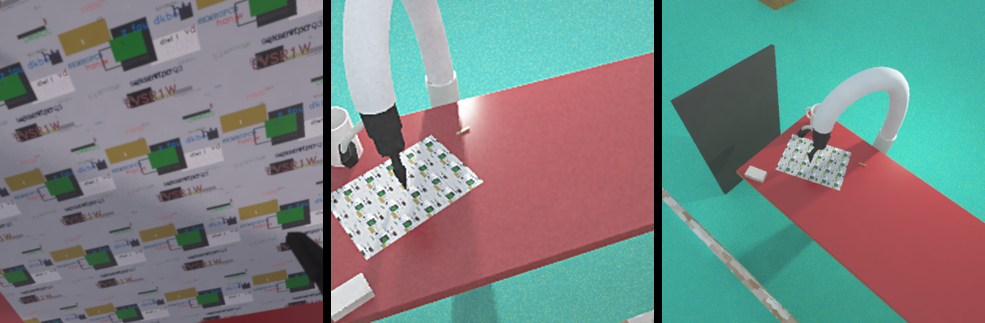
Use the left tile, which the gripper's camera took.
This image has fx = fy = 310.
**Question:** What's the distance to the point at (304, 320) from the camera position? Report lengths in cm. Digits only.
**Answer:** 22.9

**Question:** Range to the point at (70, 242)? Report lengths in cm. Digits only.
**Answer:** 17.5

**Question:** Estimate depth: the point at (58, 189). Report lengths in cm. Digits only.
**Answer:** 15.6

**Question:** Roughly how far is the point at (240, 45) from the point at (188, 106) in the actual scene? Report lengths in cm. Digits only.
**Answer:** 3.2

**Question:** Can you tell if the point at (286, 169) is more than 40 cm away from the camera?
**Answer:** no

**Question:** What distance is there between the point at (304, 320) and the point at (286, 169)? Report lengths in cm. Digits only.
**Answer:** 12.9

